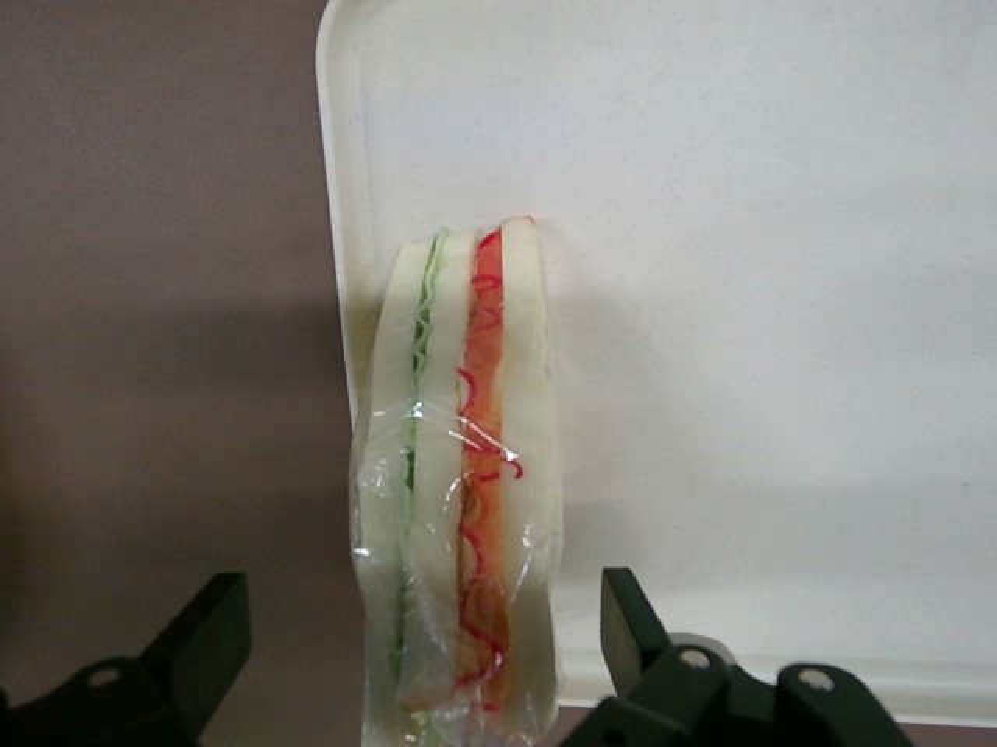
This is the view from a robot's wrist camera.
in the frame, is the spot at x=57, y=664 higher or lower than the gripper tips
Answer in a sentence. In the frame, the spot at x=57, y=664 appears lower than the gripper tips.
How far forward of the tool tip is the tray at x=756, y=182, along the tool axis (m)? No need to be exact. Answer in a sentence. The remaining forward travel before the fingers are even with the tray at x=756, y=182 is 0.05 m.
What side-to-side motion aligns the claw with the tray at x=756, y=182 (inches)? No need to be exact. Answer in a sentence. The lateral offset of the tray at x=756, y=182 from the gripper fingertips is 4 in right.
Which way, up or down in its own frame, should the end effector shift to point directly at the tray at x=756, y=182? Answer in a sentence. In the end effector's frame, the vertical direction toward the tray at x=756, y=182 is up.
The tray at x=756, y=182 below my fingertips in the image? No.
